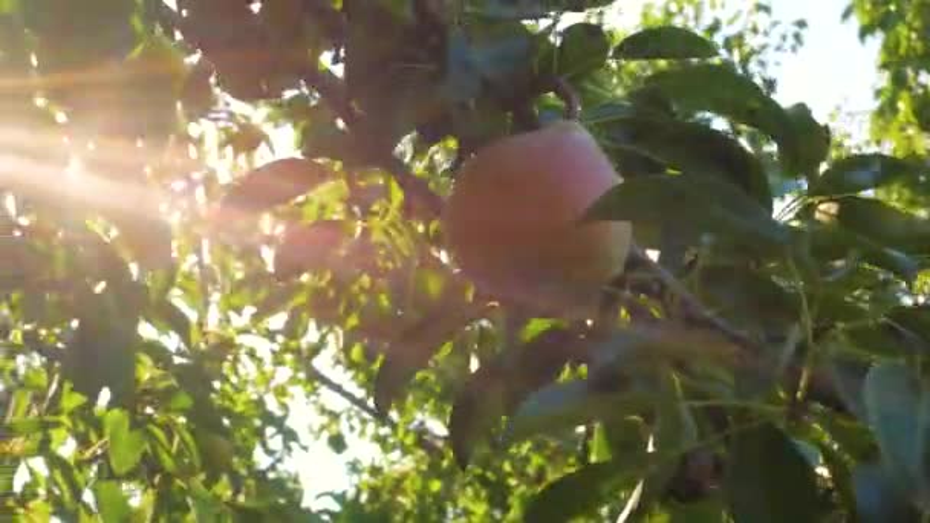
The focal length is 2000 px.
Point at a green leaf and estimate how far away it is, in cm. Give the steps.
Position in the image: (693, 210)
Edges: (603, 194), (786, 230)
Apparent span = √((786 − 603)² + (230 − 194)²) = 187 px
Real span ≈ 6.8 cm
Distance from the camera = focal length × real span ÷ apparent span = 2000 × 6.8 ÷ 187 = 72.7 cm
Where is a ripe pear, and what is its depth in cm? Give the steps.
Position in the image: (537, 220)
Edges: (513, 136), (565, 314)
Apparent span = √((565 − 513)² + (314 − 136)²) = 185 px
Real span ≈ 7.5 cm
Distance from the camera = focal length × real span ÷ apparent span = 2000 × 7.5 ÷ 185 = 81.1 cm
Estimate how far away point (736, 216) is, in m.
0.721
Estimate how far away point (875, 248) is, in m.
0.784
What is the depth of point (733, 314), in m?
0.769
